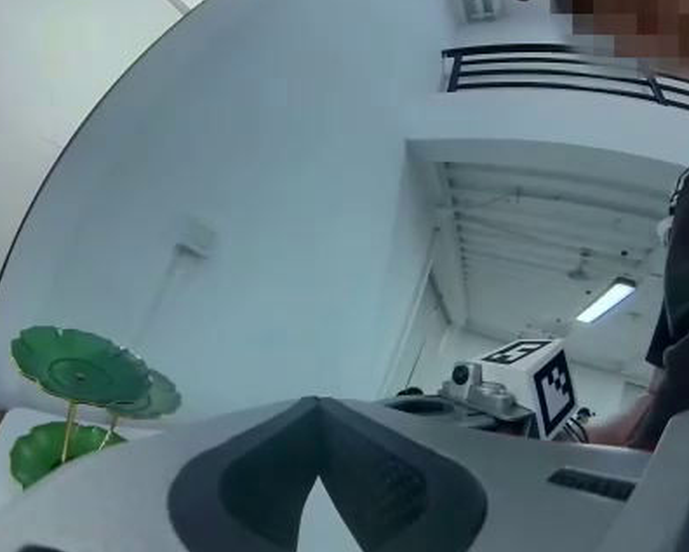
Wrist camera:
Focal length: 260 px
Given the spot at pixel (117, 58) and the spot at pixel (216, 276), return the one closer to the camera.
The spot at pixel (117, 58).
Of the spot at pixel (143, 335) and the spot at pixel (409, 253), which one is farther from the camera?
The spot at pixel (409, 253).
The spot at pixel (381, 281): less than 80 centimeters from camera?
No.
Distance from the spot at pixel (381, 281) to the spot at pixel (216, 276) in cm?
112.5 centimeters.
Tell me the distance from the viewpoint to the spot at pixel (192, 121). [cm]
52.7 centimeters.
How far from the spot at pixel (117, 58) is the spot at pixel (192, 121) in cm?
24.0 centimeters.
